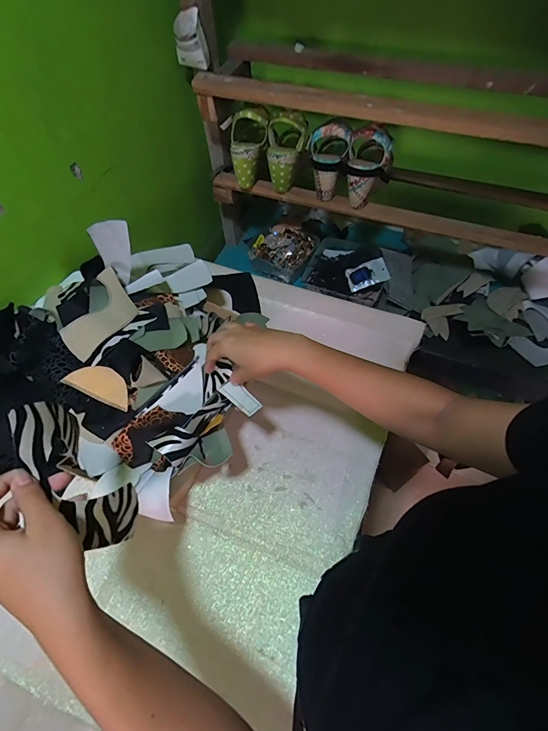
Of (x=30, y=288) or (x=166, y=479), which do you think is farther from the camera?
(x=30, y=288)

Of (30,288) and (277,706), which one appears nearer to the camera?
(277,706)

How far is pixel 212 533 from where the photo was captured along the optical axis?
0.563 m

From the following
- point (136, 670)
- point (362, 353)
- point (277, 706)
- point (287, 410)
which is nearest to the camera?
point (136, 670)

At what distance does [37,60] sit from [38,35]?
0.094ft

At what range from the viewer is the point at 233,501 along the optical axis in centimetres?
58.9

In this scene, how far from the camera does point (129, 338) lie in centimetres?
52.8

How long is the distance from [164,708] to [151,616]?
30.5 cm

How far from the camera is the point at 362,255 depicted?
0.968 metres

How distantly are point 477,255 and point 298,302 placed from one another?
580 mm

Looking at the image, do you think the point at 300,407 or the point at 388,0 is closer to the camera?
the point at 300,407

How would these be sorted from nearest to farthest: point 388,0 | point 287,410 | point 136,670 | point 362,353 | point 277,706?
point 136,670, point 277,706, point 287,410, point 362,353, point 388,0

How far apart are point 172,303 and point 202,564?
0.402 metres

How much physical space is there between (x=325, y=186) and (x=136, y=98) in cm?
39.7

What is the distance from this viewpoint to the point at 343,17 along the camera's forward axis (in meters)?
0.978

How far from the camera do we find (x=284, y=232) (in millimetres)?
1018

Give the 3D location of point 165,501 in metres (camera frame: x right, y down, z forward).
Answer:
(-0.145, 0.181, 0.488)

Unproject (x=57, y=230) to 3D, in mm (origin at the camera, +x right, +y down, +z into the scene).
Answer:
(-352, -219, 594)

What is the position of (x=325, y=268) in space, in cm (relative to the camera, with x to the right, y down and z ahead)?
(13.7, -25.7, 96.3)

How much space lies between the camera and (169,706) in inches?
9.86

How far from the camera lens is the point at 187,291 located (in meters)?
0.655

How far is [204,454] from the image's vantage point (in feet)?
1.687

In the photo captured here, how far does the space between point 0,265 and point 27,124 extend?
202 mm
